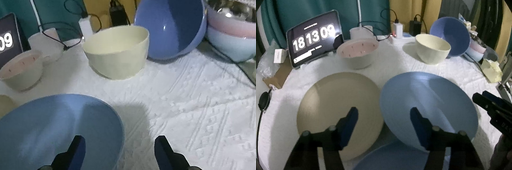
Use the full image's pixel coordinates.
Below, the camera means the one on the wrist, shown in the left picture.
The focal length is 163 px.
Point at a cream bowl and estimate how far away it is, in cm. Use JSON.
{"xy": [118, 53], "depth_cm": 23.0}
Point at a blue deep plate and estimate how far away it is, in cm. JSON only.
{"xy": [52, 134], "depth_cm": 21.6}
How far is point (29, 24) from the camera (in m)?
0.421
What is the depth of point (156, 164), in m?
0.162
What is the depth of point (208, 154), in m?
0.153
